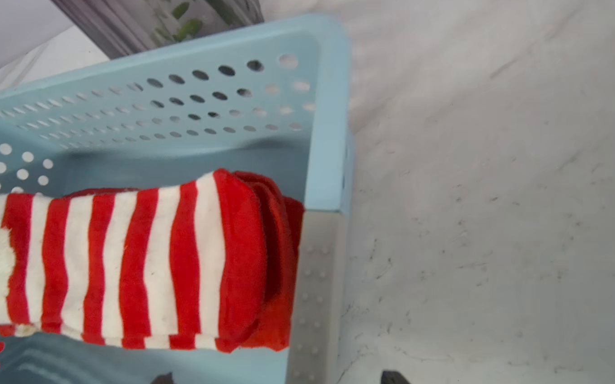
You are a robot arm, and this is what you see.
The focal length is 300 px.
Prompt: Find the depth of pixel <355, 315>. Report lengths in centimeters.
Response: Around 15.8 centimeters.

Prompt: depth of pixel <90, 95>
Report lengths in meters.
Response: The depth is 0.169 meters.

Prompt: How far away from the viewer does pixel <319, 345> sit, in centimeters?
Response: That's 8.4 centimeters.

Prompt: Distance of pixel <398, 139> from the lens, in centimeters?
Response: 17.9 centimeters, roughly.

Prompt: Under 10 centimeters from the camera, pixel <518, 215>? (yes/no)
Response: no

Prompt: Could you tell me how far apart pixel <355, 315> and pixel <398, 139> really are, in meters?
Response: Estimated: 0.093 meters.

